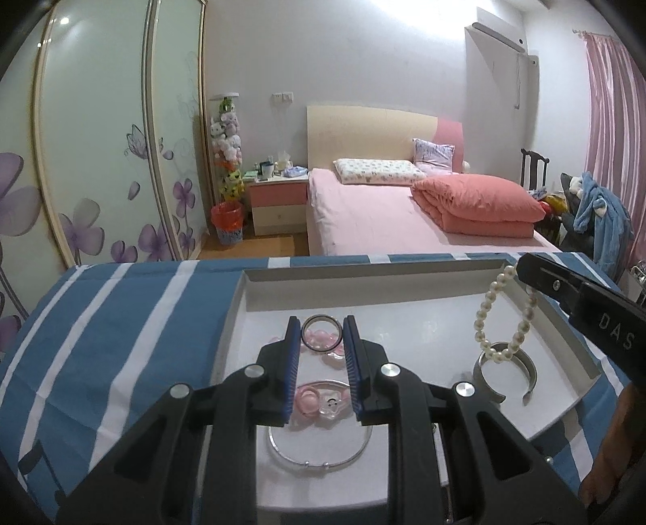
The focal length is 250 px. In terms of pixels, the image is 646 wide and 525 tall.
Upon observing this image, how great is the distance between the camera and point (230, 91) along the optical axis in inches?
62.91

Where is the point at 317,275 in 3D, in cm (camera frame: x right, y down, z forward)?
(-0.5, 1.2, 24.9)

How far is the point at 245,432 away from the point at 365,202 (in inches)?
55.34

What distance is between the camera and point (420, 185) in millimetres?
1355

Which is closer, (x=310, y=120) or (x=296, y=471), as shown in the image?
(x=296, y=471)

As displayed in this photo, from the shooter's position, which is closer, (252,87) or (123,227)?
(123,227)

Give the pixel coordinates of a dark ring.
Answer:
(321, 334)

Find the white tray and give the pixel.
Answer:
[565,343]

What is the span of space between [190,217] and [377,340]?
1.788m

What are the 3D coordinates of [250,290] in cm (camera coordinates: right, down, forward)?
(-7.2, 2.7, 24.1)

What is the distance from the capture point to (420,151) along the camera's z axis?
6.142 ft

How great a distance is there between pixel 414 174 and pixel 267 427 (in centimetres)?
183.7

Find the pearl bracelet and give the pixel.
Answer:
[500, 319]

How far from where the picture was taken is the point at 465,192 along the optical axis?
1.014m

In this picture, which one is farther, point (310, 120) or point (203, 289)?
point (310, 120)

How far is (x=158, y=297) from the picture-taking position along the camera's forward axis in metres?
0.250

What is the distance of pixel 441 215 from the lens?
116.2cm

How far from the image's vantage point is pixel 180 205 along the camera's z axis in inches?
56.98

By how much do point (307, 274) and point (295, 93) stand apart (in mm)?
2025

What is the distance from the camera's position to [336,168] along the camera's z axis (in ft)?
5.976
